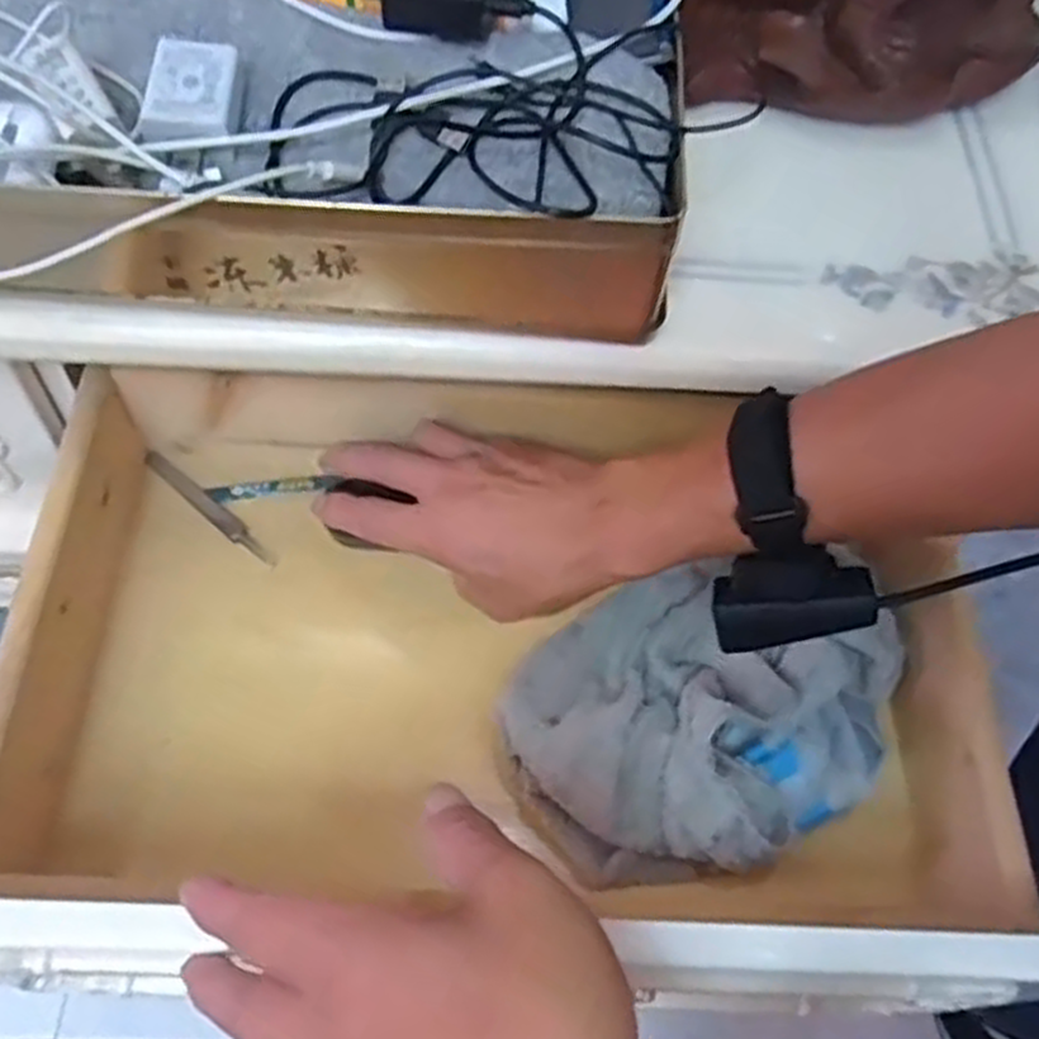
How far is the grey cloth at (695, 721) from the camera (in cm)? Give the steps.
Edges: (496, 711), (886, 708)
True span across the line of sight ≈ 20.1 cm
Span in pixels = √((886 − 496)² + (711 − 708)²) = 390 px
Focal length ≈ 950 px
Depth = focal length × true span ÷ span in pixels = 950 × 20.1 ÷ 390 = 49.0 cm
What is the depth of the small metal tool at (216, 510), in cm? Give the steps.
Edges: (148, 451), (273, 565)
True span across the line of sight ≈ 10.2 cm
Span in pixels = √((273 − 148)² + (565 − 451)²) = 169 px
Depth = focal length × true span ÷ span in pixels = 950 × 10.2 ÷ 169 = 57.3 cm
